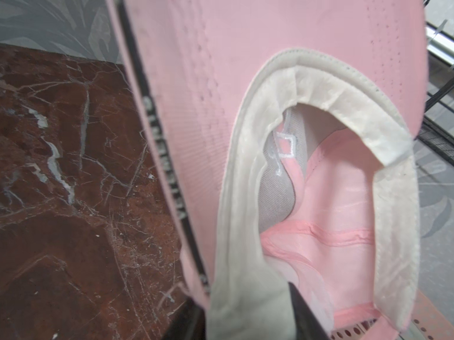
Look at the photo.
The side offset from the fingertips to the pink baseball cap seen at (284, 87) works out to 1.9 centimetres right.
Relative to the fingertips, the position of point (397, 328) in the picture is lower.
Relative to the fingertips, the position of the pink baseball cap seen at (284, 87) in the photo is higher.
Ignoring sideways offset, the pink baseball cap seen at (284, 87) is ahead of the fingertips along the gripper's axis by 4.2 centimetres.
